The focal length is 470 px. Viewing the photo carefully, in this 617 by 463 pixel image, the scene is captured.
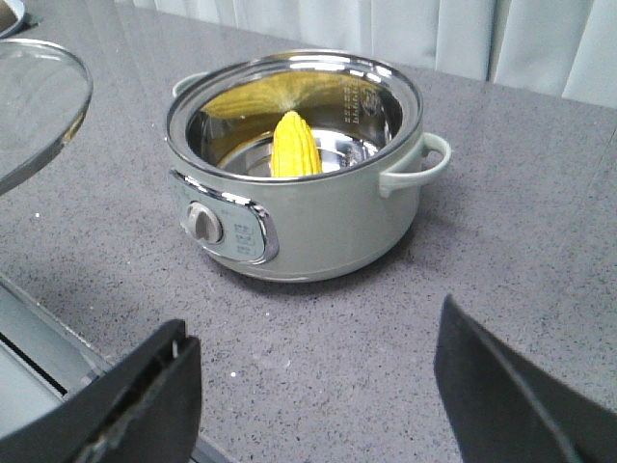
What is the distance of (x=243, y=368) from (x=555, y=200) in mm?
378

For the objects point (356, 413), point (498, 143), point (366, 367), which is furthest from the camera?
point (498, 143)

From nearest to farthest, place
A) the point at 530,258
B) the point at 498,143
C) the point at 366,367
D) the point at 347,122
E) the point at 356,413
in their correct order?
the point at 356,413 → the point at 366,367 → the point at 530,258 → the point at 347,122 → the point at 498,143

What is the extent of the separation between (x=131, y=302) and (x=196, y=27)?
0.730m

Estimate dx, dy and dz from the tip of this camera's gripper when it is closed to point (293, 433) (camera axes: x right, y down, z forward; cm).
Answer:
(-1.2, 12.5, 23.5)

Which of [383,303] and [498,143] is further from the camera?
[498,143]

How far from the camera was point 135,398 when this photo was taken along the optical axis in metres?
0.081

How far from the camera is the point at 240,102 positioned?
0.521 m

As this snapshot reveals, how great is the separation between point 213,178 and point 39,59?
0.153 m

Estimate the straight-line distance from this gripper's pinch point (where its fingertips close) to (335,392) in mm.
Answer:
277

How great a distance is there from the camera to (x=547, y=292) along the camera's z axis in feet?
1.410

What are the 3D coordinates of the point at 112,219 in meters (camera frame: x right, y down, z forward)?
(-0.224, -0.001, 0.553)

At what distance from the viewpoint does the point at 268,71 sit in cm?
52.4

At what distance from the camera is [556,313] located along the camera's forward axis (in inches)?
16.27

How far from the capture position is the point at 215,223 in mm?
394

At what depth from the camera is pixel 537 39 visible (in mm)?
660

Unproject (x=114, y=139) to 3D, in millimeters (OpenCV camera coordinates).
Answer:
(-276, -117, 689)

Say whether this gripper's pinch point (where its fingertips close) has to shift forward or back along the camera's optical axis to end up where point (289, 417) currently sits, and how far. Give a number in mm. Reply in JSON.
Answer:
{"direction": "forward", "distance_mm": 244}

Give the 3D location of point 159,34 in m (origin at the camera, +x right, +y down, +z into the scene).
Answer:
(-0.302, -0.384, 0.988)

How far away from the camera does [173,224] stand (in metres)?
0.539

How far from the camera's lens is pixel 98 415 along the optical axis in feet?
0.243

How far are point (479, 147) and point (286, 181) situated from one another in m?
0.348

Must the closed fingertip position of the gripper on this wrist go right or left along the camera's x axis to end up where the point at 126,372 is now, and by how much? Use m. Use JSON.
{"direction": "left", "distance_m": 0.036}

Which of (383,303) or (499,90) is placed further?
(499,90)

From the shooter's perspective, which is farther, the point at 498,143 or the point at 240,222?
the point at 498,143

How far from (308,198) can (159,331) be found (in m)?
0.268

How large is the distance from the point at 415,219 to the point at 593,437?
0.459 metres
